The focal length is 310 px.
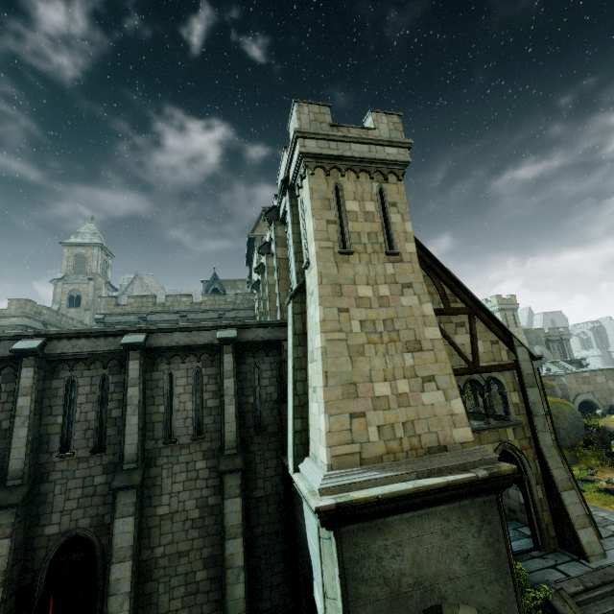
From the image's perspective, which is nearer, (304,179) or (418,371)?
(418,371)

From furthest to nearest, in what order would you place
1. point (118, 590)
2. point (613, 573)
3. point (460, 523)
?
point (613, 573), point (118, 590), point (460, 523)

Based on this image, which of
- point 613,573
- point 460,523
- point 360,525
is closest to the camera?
point 360,525

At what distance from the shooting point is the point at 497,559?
7457mm

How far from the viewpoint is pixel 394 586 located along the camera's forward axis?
6809 millimetres

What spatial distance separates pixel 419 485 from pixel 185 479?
7.97 metres

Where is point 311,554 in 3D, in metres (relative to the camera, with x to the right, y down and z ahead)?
(0.12, 6.90, 8.54)

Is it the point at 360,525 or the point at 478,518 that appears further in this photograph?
the point at 478,518

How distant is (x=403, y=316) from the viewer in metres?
9.34

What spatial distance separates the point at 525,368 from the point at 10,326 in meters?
32.9

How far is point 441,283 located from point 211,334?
9598 mm

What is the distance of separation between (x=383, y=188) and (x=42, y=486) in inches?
585

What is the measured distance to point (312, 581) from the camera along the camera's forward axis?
8391 millimetres

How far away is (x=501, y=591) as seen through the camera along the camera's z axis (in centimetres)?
729

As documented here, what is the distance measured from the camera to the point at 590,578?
30.9 feet

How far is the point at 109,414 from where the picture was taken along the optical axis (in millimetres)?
10797

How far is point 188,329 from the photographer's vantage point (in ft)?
38.7

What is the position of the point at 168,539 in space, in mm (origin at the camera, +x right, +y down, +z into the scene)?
(-4569, 7667, 10117)

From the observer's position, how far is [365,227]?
9.98 meters

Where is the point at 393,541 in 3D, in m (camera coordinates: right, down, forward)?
(1.99, 5.38, 7.04)

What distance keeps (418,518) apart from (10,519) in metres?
11.5

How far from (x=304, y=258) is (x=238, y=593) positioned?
35.3 ft
